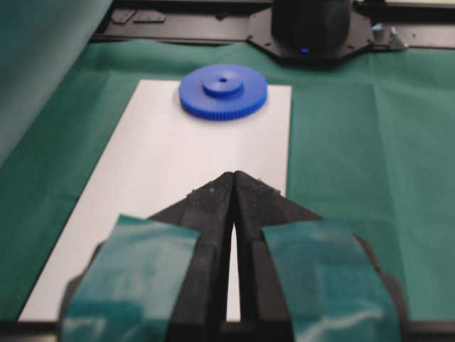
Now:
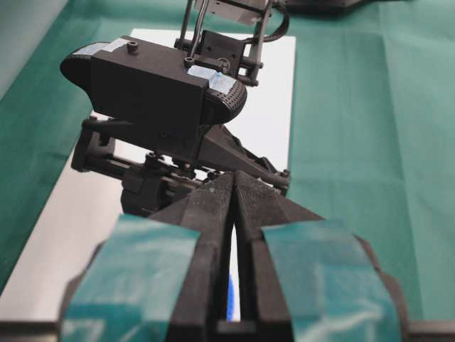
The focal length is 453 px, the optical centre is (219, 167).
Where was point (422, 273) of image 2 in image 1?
[413, 305]
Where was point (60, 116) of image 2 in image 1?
[71, 160]
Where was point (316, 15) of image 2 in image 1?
[310, 66]
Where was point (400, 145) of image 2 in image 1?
[391, 186]
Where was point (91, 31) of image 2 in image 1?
[101, 83]
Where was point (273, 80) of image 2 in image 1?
[271, 124]
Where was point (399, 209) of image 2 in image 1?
[391, 246]
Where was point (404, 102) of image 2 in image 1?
[394, 146]
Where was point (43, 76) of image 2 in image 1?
[55, 123]
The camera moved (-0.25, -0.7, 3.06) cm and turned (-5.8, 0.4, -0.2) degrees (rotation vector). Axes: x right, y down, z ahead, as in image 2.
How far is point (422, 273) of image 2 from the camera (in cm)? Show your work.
Match in image 1: (413, 305)
Lens distortion: small
With the camera's turn undone = (413, 305) rotated by (5.8, -0.4, 0.2) degrees = (404, 257)
Shift in x = 404 − 422 = -18 px
Pixels from centre = 404 − 219 = 185 px
Depth = (focal length × move right − pixels from centre × move ahead) ÷ shift = (453 × (-0.25) − 185 × 3.06) ÷ (-18) = (-113.25 − 566.1) ÷ (-18) = -679.35 ÷ (-18) = 37.7 cm
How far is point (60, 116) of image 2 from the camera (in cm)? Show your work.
Match in image 1: (71, 160)
Lens distortion: small
With the camera's turn undone = (71, 160) rotated by (5.8, -0.4, 0.2) degrees = (67, 113)
Shift in x = 67 − 60 = 7 px, too small to triangulate
Depth ≈ 53.4 cm
